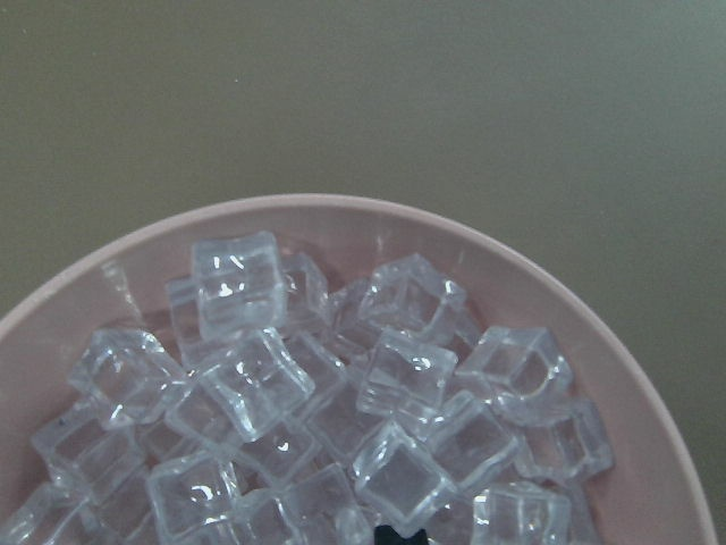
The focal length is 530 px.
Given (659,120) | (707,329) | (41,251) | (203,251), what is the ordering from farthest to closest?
(659,120)
(707,329)
(41,251)
(203,251)

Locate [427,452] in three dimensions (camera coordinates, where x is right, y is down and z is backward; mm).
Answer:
(19, 54, -161)

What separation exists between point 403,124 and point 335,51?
0.050 m

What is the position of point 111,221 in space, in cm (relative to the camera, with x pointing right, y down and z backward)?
(-11.0, -2.3, -23.0)

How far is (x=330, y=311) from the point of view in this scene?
0.552 ft

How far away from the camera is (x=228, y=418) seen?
0.520 feet

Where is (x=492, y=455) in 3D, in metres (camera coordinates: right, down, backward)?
(0.040, 0.055, -0.162)

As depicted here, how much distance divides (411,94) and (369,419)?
164 mm

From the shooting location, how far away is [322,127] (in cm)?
24.9

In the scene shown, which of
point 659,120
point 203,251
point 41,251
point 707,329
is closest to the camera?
point 203,251

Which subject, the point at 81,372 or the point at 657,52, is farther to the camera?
the point at 657,52

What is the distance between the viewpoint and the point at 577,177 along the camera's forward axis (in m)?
0.258

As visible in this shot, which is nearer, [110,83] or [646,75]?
[110,83]

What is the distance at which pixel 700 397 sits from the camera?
0.241 m

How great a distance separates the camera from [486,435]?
0.163 meters

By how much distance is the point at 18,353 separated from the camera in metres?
0.131

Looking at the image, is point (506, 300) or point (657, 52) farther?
point (657, 52)

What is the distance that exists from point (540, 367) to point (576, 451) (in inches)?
1.14

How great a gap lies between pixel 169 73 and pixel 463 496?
22.0 centimetres

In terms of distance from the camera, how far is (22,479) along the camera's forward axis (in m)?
0.151

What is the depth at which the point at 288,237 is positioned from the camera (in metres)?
0.154

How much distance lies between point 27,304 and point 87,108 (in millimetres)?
148
